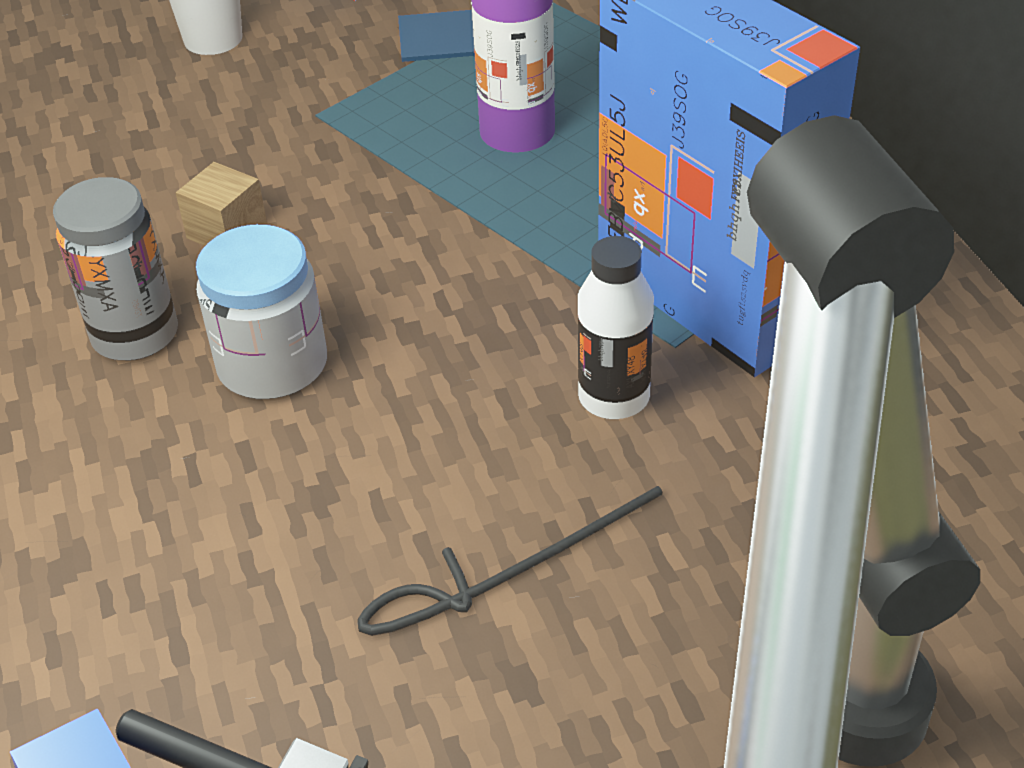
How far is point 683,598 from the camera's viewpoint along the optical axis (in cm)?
86.0

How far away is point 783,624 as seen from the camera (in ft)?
1.748

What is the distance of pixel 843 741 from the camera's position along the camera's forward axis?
766 millimetres

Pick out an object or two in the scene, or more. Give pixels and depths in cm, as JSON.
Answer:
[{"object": "box", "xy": [704, 150], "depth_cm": 90.7}]

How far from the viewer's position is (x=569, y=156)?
1160 mm

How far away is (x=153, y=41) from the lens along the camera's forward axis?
1.302m

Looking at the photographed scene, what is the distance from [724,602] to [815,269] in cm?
37.8

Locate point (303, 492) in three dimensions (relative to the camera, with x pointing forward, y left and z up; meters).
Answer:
(0.928, 0.129, -0.067)

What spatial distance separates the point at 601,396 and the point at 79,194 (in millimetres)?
358

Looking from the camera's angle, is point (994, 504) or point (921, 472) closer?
point (921, 472)

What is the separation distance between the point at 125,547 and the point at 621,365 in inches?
12.65

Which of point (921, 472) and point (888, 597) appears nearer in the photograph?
point (921, 472)

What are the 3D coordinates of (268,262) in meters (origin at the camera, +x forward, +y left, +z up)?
(0.938, 0.153, 0.076)

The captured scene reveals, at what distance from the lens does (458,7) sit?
1.324m

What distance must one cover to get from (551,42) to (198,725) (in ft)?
1.882

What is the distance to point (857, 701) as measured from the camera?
0.763m

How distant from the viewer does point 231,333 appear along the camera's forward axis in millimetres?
940

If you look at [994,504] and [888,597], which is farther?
[994,504]
